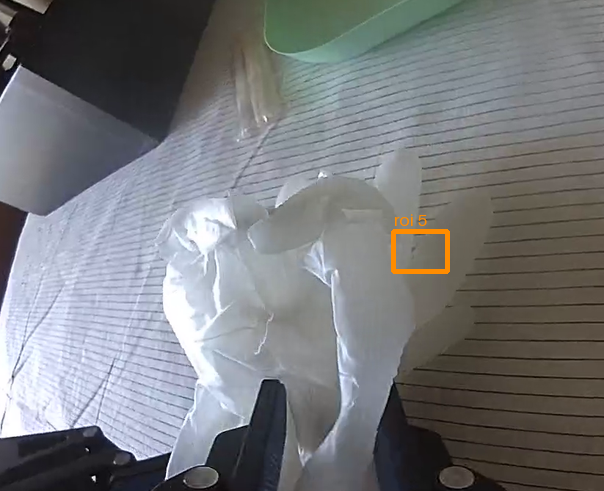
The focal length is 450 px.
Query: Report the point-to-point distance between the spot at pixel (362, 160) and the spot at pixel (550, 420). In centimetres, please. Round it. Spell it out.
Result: Twelve centimetres.
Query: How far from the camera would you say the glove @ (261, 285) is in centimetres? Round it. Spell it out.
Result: Twelve centimetres.
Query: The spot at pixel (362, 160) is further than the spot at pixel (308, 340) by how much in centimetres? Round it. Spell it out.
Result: Six centimetres.
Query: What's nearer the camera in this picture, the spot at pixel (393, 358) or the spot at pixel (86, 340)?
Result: The spot at pixel (393, 358).
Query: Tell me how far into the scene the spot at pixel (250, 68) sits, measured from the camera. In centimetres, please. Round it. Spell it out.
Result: Twenty-six centimetres.
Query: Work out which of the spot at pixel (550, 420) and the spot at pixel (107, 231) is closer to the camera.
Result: The spot at pixel (550, 420).
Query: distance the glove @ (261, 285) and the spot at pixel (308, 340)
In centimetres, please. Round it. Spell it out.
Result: Two centimetres.
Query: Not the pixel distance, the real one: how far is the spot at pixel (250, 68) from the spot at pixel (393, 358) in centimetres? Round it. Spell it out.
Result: Twenty-one centimetres.
